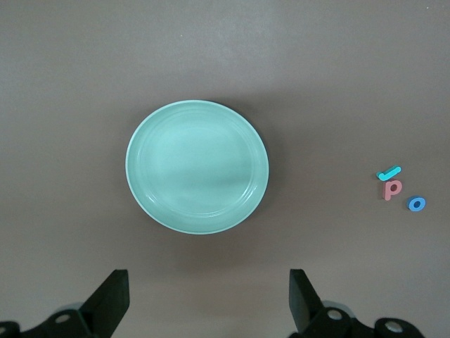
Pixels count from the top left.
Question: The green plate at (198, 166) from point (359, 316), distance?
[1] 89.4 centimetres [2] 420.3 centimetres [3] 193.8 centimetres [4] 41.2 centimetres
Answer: 4

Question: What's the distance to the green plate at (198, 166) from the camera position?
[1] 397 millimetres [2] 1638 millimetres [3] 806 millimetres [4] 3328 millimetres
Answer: 1

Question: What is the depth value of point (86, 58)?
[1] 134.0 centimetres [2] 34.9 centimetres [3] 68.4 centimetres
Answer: 2

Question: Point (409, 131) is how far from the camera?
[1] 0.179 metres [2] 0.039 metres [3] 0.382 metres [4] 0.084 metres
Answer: 3

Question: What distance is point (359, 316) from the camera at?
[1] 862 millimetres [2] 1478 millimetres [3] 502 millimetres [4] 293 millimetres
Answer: 3

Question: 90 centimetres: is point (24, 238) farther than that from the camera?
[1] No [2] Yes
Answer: 1

